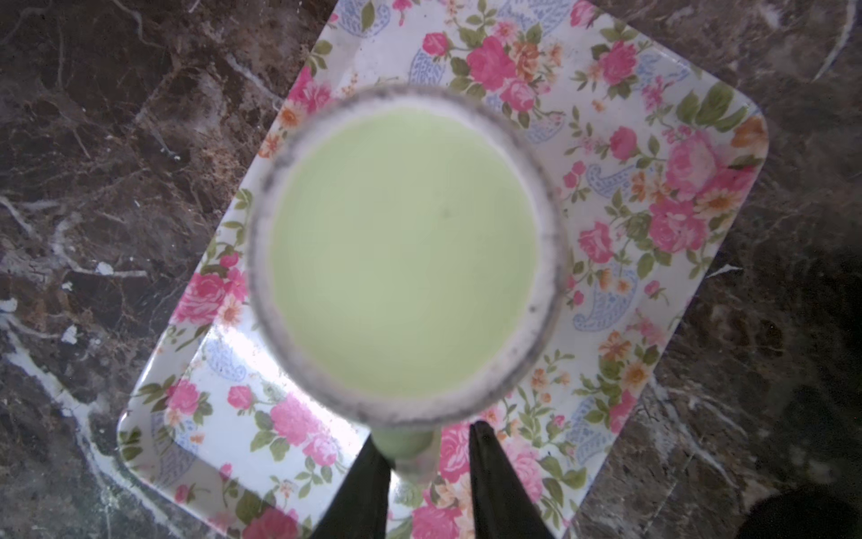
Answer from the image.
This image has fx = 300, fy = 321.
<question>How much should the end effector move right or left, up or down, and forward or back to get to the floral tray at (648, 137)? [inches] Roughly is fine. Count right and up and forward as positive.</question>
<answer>+4, +3, +4</answer>
